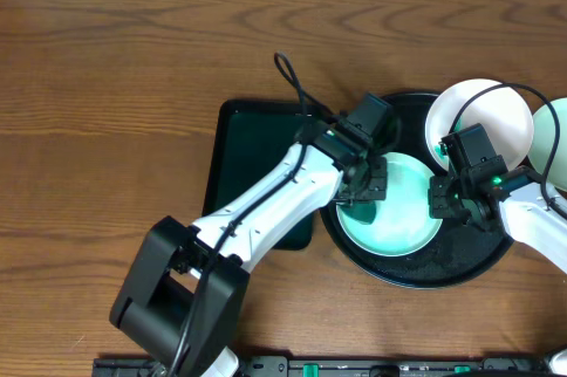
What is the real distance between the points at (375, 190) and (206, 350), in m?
0.372
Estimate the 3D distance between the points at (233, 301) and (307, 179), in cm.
15.5
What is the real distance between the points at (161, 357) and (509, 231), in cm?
40.1
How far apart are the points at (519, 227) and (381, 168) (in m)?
0.229
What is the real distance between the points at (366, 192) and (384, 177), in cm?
3.5
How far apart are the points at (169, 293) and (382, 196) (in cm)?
36.2
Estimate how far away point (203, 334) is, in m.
0.435
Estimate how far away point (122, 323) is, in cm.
46.2
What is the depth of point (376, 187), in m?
0.764
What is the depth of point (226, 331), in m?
0.471
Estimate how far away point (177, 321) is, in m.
0.454
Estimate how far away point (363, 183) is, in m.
0.730
